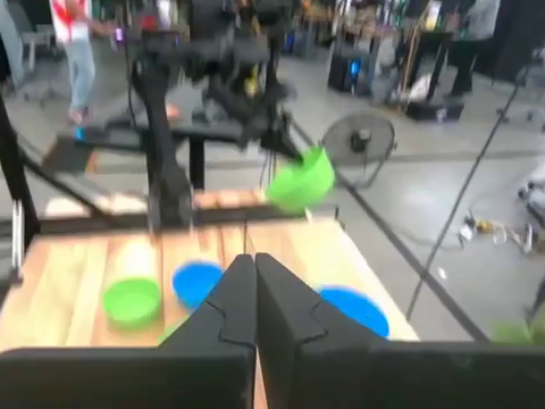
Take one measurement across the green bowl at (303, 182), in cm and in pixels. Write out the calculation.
True span ≈ 10.9 cm
Edge pixels: (272, 204), (331, 163)
Apparent span = √((331 − 272)² + (204 − 163)²) = 72 px
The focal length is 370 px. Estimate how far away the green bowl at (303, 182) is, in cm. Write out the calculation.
Depth = focal length × true span / apparent span = 370 × 10.9 / 72 = 56.0 cm
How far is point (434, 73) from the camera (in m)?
4.433
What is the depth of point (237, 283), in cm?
8.3
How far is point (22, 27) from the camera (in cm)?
435.0
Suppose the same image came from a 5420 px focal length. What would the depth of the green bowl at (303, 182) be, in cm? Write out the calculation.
Depth = focal length × true span / apparent span = 5420 × 10.9 / 72 = 820.5 cm
